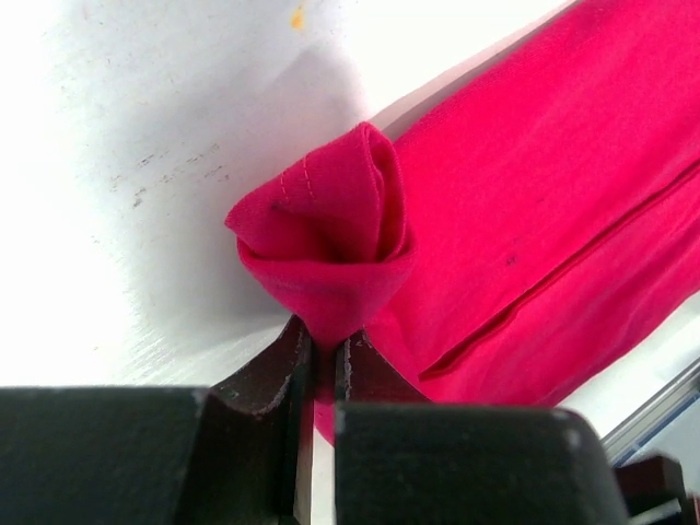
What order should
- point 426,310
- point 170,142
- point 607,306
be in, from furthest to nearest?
point 607,306 > point 426,310 > point 170,142

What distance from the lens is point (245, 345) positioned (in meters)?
0.15

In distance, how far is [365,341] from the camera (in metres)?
0.11

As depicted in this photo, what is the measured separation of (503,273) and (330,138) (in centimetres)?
10.2

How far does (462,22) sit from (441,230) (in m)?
0.07

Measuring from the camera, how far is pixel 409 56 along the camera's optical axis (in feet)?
0.40

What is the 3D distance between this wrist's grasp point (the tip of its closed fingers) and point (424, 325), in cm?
4.7

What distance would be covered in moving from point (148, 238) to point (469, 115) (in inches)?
4.13

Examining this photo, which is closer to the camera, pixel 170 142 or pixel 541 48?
pixel 170 142

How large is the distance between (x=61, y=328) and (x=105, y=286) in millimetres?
17

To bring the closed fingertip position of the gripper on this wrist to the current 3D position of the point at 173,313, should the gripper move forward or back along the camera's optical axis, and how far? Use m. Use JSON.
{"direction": "back", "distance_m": 0.019}

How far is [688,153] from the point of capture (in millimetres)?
196

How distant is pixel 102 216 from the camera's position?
0.353 feet

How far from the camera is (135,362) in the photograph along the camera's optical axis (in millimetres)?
133

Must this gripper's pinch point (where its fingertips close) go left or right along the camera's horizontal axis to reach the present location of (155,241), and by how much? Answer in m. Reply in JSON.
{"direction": "left", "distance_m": 0.047}

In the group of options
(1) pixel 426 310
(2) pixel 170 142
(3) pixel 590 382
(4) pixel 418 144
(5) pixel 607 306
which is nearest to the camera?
(2) pixel 170 142

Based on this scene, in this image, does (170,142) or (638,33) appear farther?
(638,33)

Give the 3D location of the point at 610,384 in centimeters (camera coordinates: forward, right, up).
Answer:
(31.6, 19.6, -8.9)

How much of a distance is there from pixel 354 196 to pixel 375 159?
1.4 centimetres

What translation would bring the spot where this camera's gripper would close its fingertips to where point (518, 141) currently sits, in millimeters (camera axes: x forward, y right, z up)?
(2, 66, 62)

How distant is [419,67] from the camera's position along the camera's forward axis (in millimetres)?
126

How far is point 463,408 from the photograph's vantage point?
34mm

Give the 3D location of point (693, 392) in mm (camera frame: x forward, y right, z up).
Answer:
(411, 336, -123)

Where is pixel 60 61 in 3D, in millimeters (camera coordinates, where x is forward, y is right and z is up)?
(89, -61, 43)

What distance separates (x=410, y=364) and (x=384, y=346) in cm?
2.7

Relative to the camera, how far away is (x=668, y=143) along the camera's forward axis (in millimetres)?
187
